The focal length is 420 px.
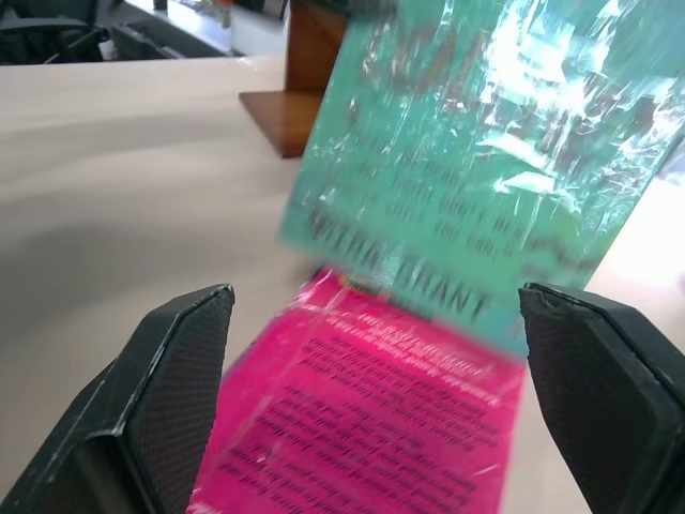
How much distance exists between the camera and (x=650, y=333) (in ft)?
0.225

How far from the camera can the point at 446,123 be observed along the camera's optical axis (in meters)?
0.200

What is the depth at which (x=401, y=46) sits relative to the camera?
19.9 cm

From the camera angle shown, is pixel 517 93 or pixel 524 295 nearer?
pixel 524 295

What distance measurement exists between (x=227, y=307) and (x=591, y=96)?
18.1 cm

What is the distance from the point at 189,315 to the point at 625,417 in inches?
2.87

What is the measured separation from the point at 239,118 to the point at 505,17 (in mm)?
363

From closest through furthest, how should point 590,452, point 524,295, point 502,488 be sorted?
point 590,452 → point 524,295 → point 502,488

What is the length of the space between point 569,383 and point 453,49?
0.167 meters

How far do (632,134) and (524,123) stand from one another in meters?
0.044

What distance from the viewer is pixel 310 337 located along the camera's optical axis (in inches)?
8.27

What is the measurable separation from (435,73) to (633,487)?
182mm

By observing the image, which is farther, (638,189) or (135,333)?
(638,189)

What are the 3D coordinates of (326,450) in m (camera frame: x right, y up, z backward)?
(-0.004, -0.077, -0.167)

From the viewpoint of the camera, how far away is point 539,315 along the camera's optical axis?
9.1cm

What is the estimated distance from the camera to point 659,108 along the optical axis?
0.177m

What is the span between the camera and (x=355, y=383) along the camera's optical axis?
194mm

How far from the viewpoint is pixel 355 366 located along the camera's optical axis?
0.201 metres

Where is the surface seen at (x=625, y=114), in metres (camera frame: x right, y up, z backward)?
(0.125, 0.062, -0.180)

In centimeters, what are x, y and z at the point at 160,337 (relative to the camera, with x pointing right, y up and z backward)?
(-2.9, -1.3, -6.9)

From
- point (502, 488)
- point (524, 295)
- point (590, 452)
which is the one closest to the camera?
point (590, 452)

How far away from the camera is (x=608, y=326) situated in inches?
2.84

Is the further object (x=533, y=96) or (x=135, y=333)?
(x=533, y=96)
